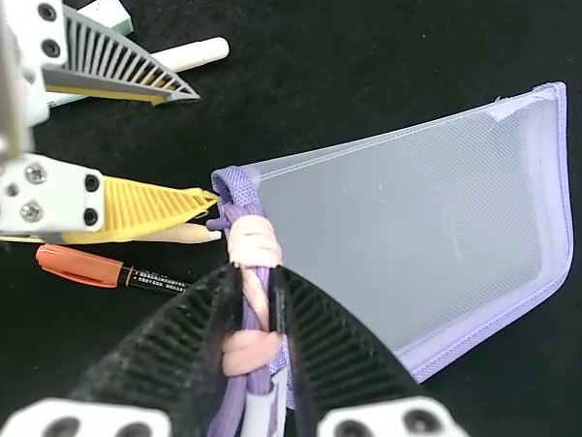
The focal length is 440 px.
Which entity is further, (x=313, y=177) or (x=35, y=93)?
(x=313, y=177)

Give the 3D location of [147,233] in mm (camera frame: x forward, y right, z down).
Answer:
(159, -52, 5)

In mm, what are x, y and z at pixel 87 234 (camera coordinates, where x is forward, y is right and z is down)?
(136, -64, 5)

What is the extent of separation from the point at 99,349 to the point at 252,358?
0.146 metres

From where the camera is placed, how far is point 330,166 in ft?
0.822

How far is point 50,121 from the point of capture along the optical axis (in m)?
0.228

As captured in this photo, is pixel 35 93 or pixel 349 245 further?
pixel 349 245

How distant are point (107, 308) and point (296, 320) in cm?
15.7

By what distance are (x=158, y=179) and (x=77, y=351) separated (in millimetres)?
98

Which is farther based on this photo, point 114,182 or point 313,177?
point 313,177

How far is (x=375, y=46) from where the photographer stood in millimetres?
269

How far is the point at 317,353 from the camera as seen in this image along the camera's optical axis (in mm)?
96

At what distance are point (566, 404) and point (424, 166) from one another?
187 millimetres

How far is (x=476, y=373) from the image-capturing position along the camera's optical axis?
0.915ft

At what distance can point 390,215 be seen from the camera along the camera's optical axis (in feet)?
0.826

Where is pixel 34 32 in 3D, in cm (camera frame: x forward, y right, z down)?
(12.6, -7.5, -5.4)

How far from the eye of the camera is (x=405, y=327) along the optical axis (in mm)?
262

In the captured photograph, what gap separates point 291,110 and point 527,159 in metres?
0.155

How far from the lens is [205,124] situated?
0.803ft

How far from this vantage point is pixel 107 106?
0.769ft

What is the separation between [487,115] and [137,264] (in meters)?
0.231
